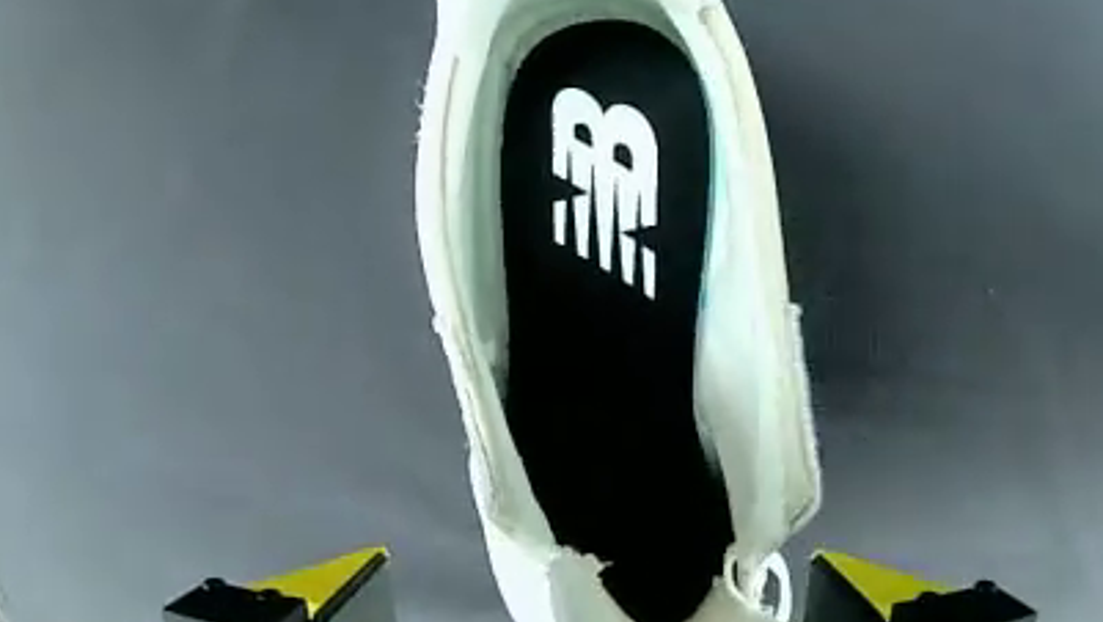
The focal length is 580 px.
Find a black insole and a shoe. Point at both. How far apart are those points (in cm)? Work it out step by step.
Black insole: at (606, 111), depth ≈ 14.6 cm
Shoe: at (595, 180), depth ≈ 15.4 cm
Gap across the image ≈ 1.8 cm
Depth gap = 15.4 − 14.6 = 0.8 cm
Straight-line distance = √(gap across the image² + depth gap²) = √(1.8² + 0.8²) = 2.0 cm
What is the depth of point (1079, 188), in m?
0.18
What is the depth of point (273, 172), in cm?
19.3
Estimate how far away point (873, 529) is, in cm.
23.4
